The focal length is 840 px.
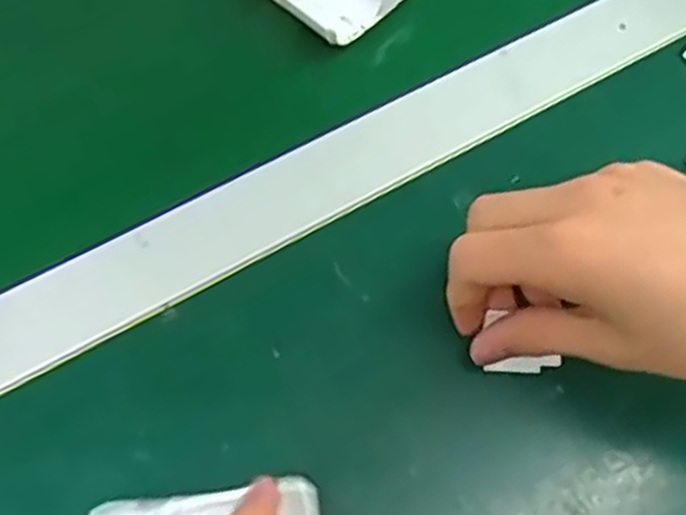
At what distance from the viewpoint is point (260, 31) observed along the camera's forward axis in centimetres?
44.7

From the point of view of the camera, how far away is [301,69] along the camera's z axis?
446 mm

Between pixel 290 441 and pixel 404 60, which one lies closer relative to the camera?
pixel 290 441

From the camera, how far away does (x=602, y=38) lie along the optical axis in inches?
17.01

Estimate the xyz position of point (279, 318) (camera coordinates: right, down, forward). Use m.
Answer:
(-0.027, 0.026, 0.359)

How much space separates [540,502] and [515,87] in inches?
8.01

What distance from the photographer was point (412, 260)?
37.1 centimetres

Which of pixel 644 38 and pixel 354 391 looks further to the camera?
pixel 644 38

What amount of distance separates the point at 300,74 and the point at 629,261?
8.86 inches

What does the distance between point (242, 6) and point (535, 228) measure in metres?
0.229

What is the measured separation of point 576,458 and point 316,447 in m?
0.105

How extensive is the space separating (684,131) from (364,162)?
164mm

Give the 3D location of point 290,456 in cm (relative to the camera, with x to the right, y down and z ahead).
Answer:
(-2.1, 7.9, 33.4)

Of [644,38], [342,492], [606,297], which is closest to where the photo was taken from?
[606,297]

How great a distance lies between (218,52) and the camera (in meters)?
0.453

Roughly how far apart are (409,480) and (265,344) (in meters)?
0.081

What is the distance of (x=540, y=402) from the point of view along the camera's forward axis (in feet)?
1.137

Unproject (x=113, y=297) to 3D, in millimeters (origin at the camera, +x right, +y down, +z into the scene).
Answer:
(-99, 17, 361)

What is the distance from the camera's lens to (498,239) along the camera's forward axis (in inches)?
12.13

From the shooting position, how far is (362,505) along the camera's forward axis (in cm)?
32.9

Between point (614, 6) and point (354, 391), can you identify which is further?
point (614, 6)

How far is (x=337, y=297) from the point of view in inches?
14.34

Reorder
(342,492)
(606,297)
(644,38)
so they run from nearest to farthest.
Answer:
(606,297) → (342,492) → (644,38)
